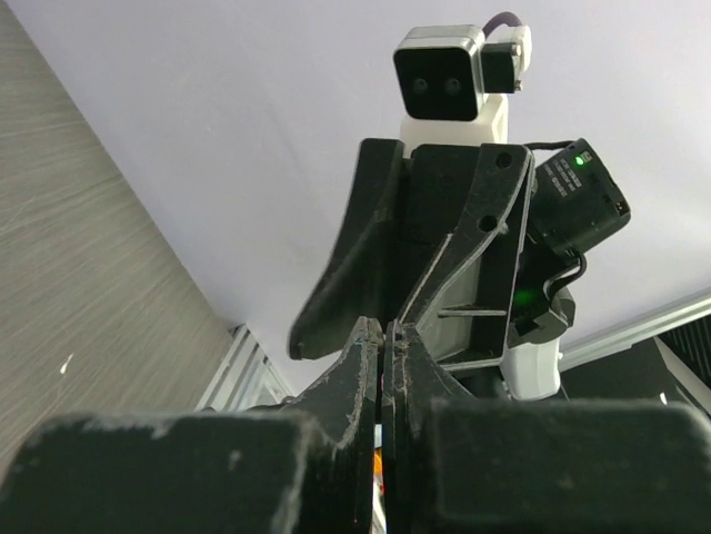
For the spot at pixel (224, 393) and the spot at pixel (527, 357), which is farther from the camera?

the spot at pixel (224, 393)

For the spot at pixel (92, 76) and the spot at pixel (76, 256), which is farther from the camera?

the spot at pixel (92, 76)

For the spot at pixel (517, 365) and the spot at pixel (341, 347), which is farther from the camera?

the spot at pixel (517, 365)

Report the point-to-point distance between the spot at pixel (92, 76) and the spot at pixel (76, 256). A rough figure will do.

around 0.30 meters

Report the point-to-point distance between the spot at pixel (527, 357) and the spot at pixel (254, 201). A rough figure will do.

around 0.50 meters

